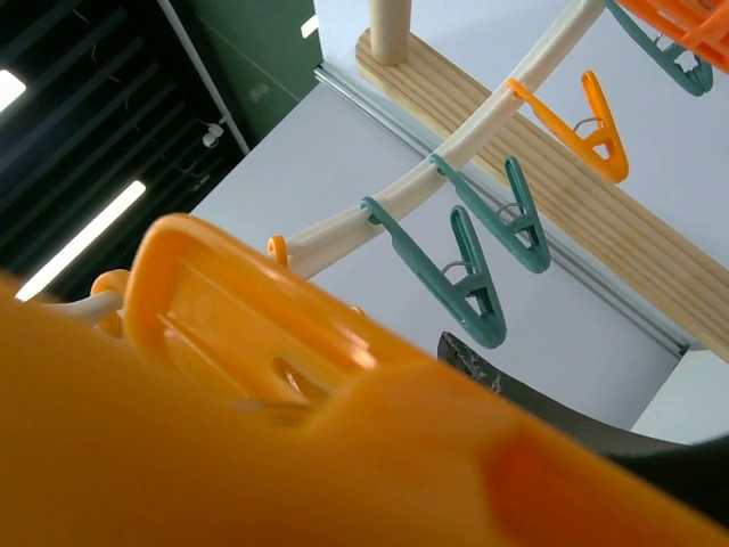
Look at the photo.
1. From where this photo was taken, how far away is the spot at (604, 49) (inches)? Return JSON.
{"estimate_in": 19.5}
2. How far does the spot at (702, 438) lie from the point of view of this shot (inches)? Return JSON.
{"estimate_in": 24.4}
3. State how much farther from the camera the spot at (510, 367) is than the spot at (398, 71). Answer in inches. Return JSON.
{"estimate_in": 21.2}
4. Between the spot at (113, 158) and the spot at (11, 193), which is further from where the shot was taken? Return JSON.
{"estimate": "spot at (113, 158)"}
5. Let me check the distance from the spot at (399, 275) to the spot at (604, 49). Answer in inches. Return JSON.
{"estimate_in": 20.8}
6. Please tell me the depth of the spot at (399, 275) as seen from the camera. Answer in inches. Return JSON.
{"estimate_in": 36.0}
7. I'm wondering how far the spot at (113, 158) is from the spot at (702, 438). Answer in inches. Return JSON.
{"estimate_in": 101.2}
